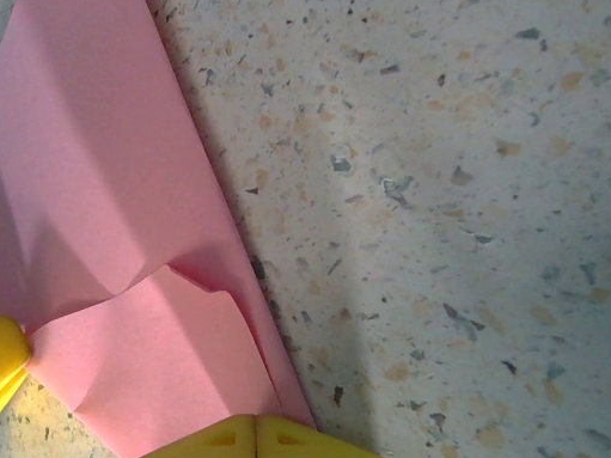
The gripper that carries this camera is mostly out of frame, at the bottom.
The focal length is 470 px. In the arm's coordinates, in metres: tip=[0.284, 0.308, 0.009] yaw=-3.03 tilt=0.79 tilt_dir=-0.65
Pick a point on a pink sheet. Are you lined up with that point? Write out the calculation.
Pink sheet: at (99, 190)
Where the gripper would land if it went straight down: (266, 437)
Error right in the picture ≈ -0.045 m
Error up in the picture ≈ 0.055 m
Picture right, in the arm's axes = (cos(yaw), sin(yaw)) = (cos(-3.03), sin(-3.03)) = (-0.994, -0.111)
Picture up, in the arm's axes = (-sin(yaw), cos(yaw)) = (0.111, -0.994)
Move = error right × picture right + error up × picture up = -0.045 × (-0.994, -0.111) + 0.055 × (0.111, -0.994) = (0.051, -0.050) m
New position = tip + move = (0.284, 0.308) + (0.051, -0.050) = (0.335, 0.258) m
Distance to move = √(0.051² + (-0.050)²) = 0.071 m
Lined up (within 0.02 m)? 0.071 ≥ 0.02, so no
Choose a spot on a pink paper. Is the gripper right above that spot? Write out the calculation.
Pink paper: at (197, 374)
Where the gripper would land if it went straight down: (266, 437)
Error right in the picture ≈ -0.014 m
Error up in the picture ≈ 0.013 m
Picture right, in the arm's axes = (cos(yaw), sin(yaw)) = (cos(-3.03), sin(-3.03)) = (-0.994, -0.111)
Picture up, in the arm's axes = (-sin(yaw), cos(yaw)) = (0.111, -0.994)
Move = error right × picture right + error up × picture up = -0.014 × (-0.994, -0.111) + 0.013 × (0.111, -0.994) = (0.015, -0.011) m
New position = tip + move = (0.284, 0.308) + (0.015, -0.011) = (0.299, 0.297) m
Distance to move = √(0.015² + (-0.011)²) = 0.019 m
Lined up (within 0.02 m)? 0.019 < 0.02, so yes
